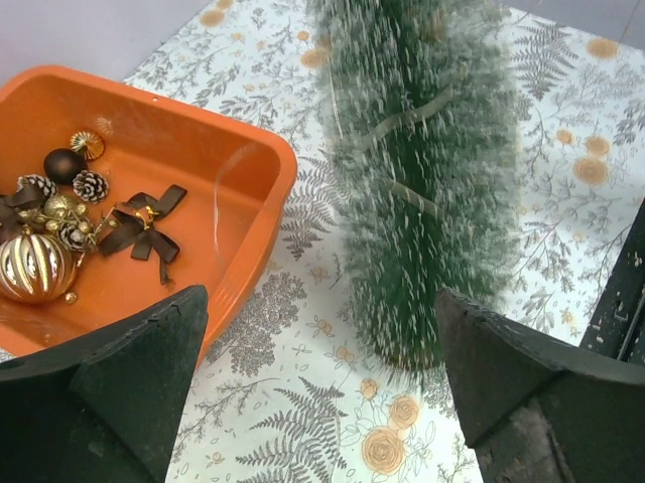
- In a horizontally flipped, selfie-style version of this photo, is the frosted pine cone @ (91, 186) on the right or left?
- Right.
- Shifting the gripper to the camera's left: is that moving closer to the frosted pine cone?
- Yes.
